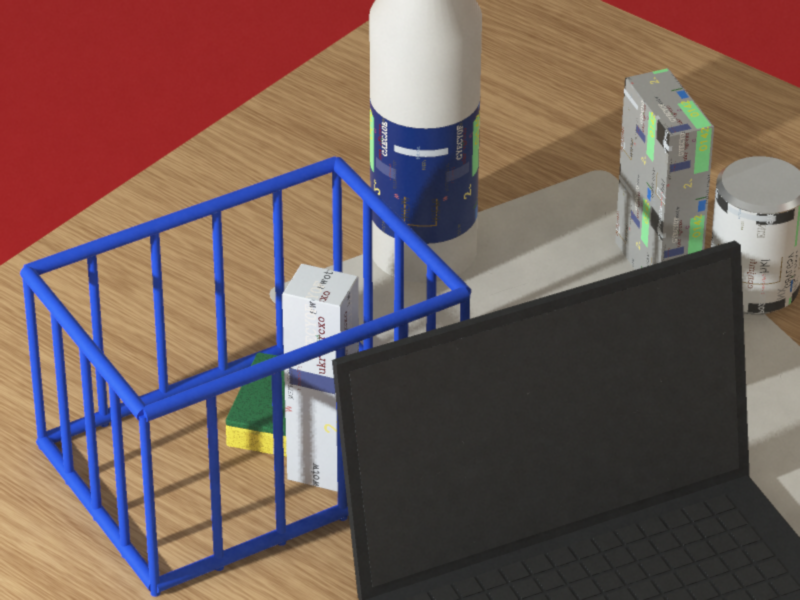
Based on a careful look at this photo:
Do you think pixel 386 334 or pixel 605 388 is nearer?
pixel 605 388

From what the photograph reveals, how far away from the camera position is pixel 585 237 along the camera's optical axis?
8.462ft

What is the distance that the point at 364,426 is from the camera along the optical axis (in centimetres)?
216.4

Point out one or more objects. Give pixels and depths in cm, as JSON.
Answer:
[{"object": "box", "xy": [662, 171], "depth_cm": 243.7}]

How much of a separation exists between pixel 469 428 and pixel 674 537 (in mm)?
189

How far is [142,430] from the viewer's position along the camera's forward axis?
2.15 meters

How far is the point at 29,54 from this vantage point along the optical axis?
4321 millimetres

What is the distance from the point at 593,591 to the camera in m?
2.23

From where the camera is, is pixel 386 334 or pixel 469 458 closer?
pixel 469 458

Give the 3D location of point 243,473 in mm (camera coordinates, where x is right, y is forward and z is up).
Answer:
(-119, 2350, -132)

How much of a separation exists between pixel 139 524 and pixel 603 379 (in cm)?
36.5

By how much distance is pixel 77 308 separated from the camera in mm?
2505

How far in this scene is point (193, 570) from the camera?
7.383 feet

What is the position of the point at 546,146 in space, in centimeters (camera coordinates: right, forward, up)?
(12.7, 268.0, 13.3)

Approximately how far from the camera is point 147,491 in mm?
2181

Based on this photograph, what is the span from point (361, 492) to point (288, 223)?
45.8 cm

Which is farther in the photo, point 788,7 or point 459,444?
point 788,7

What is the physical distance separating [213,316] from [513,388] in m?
0.38
